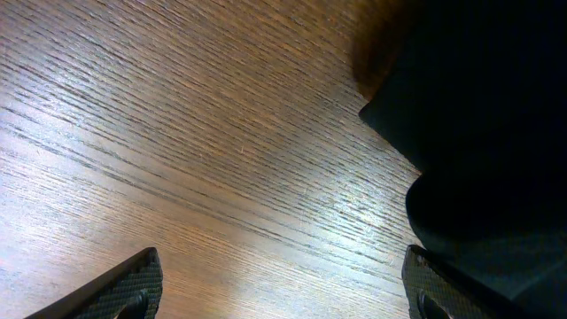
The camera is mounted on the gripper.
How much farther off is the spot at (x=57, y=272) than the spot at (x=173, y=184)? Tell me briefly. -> Approximately 4.9 cm.
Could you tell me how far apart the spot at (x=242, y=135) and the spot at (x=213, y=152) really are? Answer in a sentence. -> That's roughly 1.4 cm.
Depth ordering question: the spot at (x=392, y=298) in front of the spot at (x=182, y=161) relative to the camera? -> No.
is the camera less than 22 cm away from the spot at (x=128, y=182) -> Yes.
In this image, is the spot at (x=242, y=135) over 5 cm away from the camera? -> Yes.
